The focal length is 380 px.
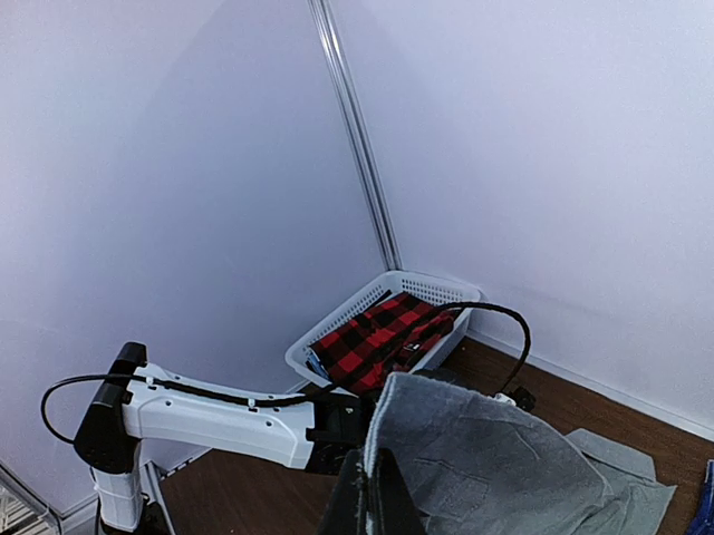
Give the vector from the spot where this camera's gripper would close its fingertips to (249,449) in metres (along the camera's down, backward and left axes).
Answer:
(0.117, -0.221, 0.107)

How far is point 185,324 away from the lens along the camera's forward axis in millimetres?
653

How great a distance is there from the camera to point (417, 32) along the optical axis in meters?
0.54

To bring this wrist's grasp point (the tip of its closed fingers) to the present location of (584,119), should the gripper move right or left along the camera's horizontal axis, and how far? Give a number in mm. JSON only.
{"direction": "right", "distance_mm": 286}

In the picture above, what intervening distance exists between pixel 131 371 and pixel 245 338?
43.4cm

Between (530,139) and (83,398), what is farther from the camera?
(83,398)

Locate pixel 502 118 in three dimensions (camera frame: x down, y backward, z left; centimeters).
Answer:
(-21.8, -50.9, -20.9)

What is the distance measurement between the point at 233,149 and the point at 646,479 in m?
0.86

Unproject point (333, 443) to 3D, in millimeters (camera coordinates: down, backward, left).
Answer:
(161, -316, 27)

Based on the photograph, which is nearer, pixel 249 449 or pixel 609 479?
pixel 249 449

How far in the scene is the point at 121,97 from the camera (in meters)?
0.49

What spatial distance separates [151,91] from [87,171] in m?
0.17

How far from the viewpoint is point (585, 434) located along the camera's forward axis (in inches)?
18.81

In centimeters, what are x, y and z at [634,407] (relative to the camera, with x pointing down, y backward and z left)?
(24.1, -49.4, -46.0)

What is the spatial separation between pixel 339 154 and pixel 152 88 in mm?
406

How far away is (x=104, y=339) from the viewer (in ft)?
1.83

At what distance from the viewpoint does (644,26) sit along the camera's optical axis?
0.28 metres

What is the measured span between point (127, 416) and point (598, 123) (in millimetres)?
614

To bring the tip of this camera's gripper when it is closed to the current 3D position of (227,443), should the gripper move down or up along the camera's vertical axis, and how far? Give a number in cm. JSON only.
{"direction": "down", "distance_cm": 11.0}

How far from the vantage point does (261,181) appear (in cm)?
68.7

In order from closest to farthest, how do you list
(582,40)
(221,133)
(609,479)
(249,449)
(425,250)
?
(249,449)
(582,40)
(609,479)
(221,133)
(425,250)

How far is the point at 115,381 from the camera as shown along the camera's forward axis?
282 millimetres

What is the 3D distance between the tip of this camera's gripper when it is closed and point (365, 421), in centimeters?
28.1

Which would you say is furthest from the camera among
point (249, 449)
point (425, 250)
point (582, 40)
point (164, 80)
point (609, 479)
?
point (425, 250)

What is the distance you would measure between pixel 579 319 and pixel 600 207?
0.21 meters

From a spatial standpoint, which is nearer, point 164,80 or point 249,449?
point 249,449

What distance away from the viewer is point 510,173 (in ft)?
1.80
